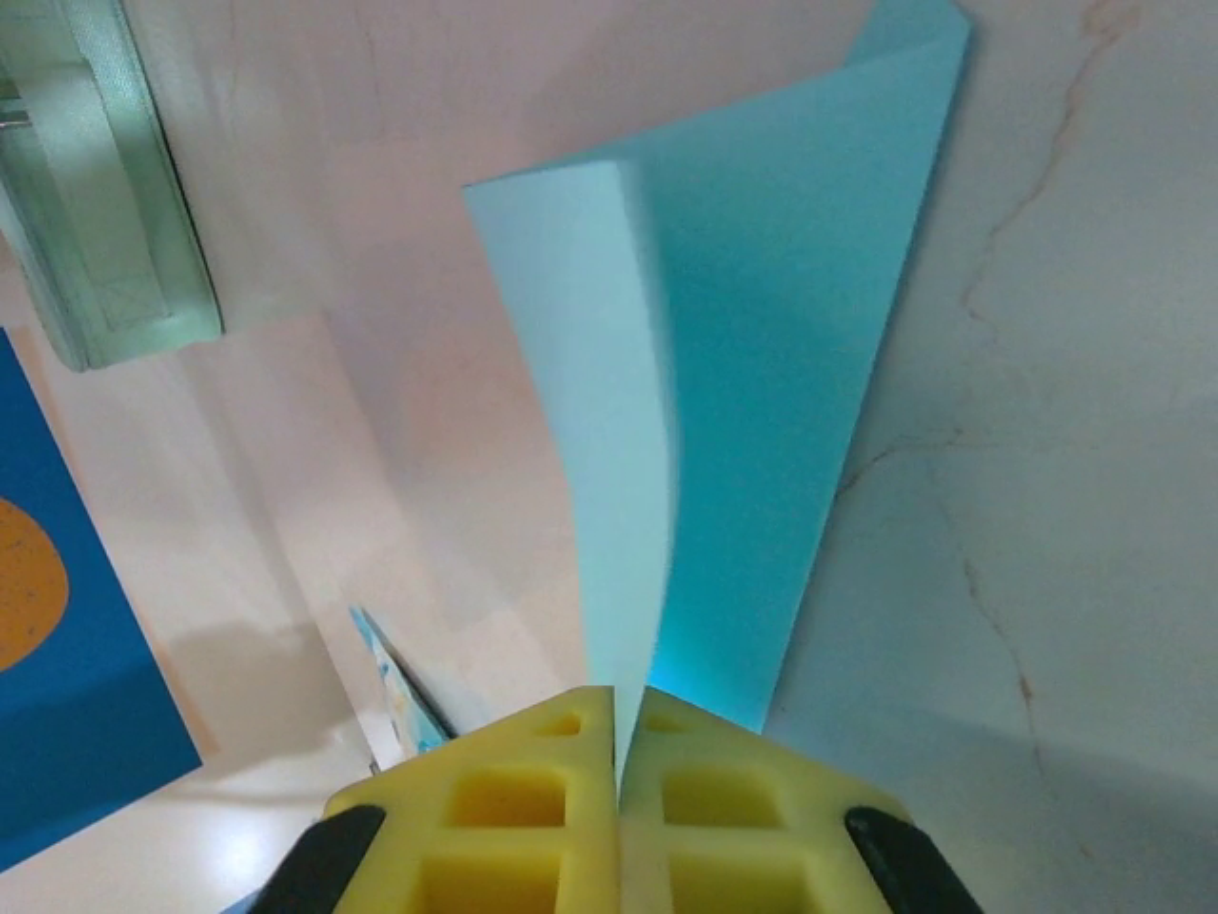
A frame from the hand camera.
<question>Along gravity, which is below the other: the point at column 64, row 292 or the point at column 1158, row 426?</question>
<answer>The point at column 1158, row 426 is lower.</answer>
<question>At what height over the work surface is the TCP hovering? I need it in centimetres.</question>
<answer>The tips are 4.4 cm up.</answer>
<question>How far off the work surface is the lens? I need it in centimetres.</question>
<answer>The camera is at 8.0 cm.</answer>
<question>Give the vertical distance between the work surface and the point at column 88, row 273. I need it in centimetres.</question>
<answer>It's 6.3 cm up.</answer>
